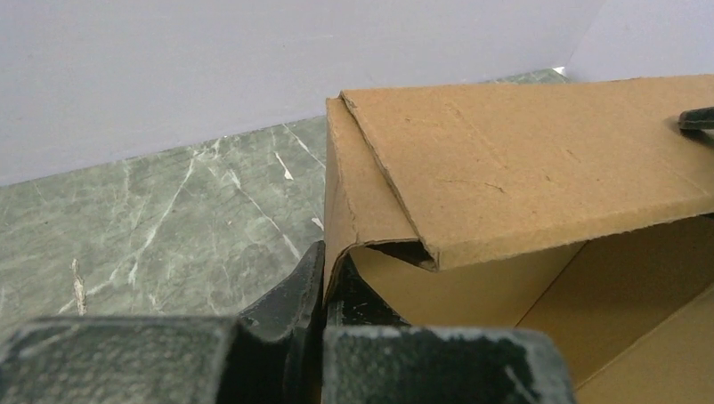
From the camera, how far is the spot at column 238, row 18? A rough figure will do. around 39 centimeters
I need to know which is nearer the camera, the spot at column 50, row 230 or the spot at column 357, row 314. the spot at column 357, row 314
What distance is the spot at column 629, row 254 from the camera at? A rough figure will do. around 20 centimeters
